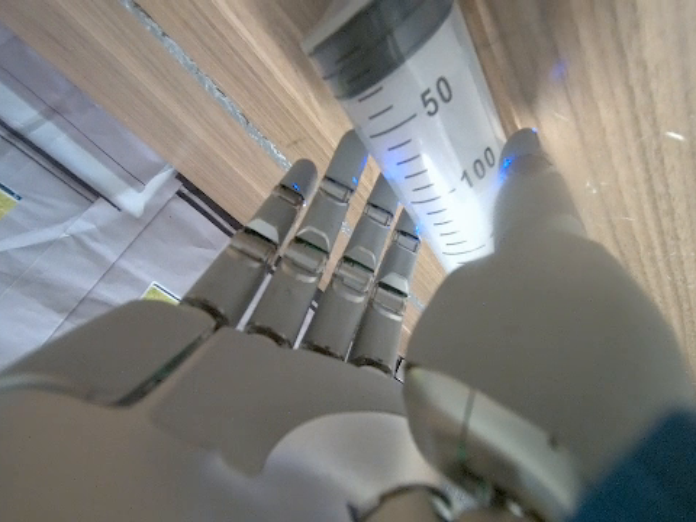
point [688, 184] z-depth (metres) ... 0.118
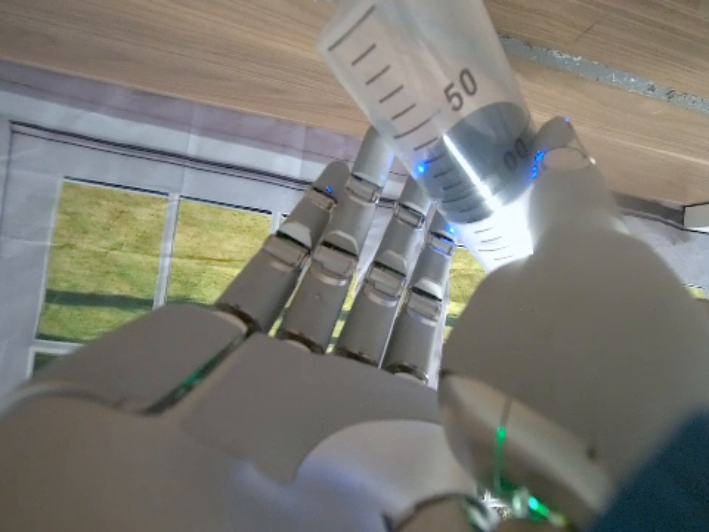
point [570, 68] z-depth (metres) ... 0.281
